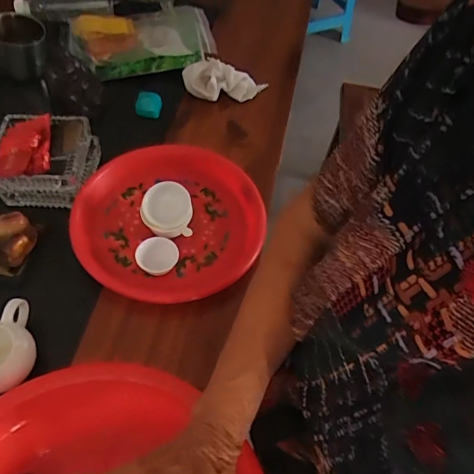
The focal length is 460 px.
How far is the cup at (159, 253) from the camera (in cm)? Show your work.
Endpoints: (134, 256), (179, 256)
Real size ≈ 5.7 cm
Size in the image = 179 - 134 = 45 px
Depth = focal length × real size / size in the image = 460 × 5.7 / 45 = 58.3 cm
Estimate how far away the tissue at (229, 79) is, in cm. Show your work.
Endpoints: (185, 67), (251, 99)
Real size ≈ 12.8 cm
Size in the image = √((251 - 185)² + (99 - 67)²) = 73 px
Depth = focal length × real size / size in the image = 460 × 12.8 / 73 = 80.7 cm
